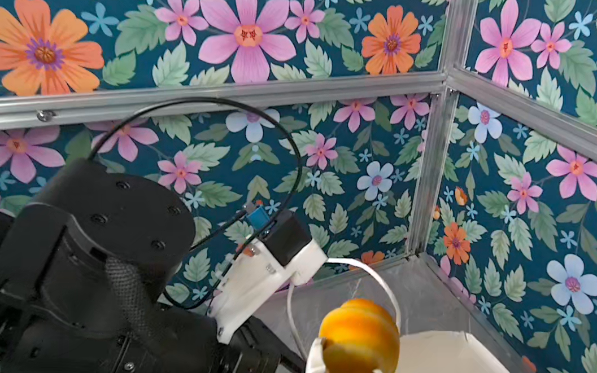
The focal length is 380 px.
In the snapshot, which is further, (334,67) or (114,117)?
(334,67)

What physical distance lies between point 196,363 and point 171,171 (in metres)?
0.42

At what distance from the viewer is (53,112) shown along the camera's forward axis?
520 millimetres

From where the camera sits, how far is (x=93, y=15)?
500mm

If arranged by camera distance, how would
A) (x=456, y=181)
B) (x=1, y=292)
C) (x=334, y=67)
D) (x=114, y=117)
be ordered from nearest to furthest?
(x=1, y=292) → (x=114, y=117) → (x=334, y=67) → (x=456, y=181)

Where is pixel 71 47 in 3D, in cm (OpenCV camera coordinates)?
(-27.2, -15.8, 50.9)

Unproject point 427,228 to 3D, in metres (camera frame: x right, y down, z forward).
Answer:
(0.309, 0.092, 0.862)

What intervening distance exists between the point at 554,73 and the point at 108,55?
609 mm

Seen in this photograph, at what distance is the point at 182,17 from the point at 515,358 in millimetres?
750

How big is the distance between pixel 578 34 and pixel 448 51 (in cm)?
22.8

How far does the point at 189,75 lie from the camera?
1.850 feet

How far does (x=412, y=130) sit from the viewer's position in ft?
2.47

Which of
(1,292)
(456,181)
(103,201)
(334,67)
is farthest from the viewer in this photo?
(456,181)

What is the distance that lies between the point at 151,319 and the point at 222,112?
441mm

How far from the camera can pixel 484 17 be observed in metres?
0.62

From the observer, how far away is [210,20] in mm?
540

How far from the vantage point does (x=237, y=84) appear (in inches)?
23.23

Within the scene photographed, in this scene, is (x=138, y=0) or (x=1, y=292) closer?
(x=1, y=292)

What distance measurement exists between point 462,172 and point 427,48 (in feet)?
0.78

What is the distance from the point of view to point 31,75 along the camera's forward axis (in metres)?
0.51

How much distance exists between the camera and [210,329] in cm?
25.3

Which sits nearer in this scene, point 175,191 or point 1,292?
point 1,292

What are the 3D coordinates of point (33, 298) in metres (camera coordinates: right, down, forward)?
(-0.116, 0.047, 0.184)
